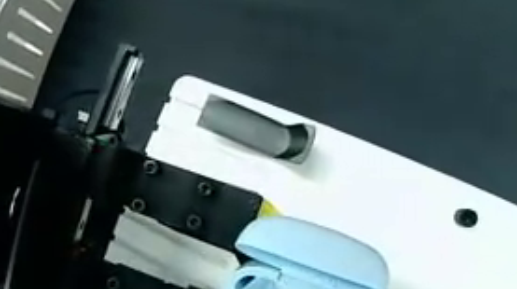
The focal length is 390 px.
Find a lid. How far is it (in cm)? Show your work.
Location: (307, 250)
Edges: (243, 230), (387, 278)
Size in the image = √((387 - 243)² + (278 - 230)²) = 152 px
Actual size ≈ 4.5 cm
Depth = focal length × actual size / size in the image = 390 × 4.5 / 152 = 11.5 cm
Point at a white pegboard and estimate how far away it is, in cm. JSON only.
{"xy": [493, 286], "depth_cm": 19.5}
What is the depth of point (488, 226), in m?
0.201
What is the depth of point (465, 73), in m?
0.223
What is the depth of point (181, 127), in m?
0.251
